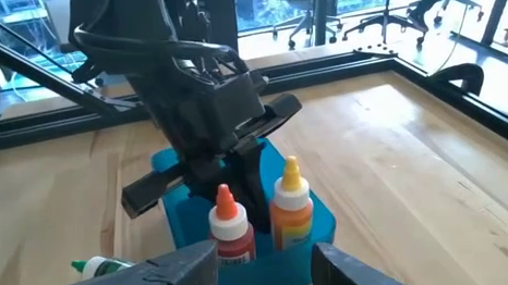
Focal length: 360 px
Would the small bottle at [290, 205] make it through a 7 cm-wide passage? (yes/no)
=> yes
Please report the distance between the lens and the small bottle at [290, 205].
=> 26.5 cm
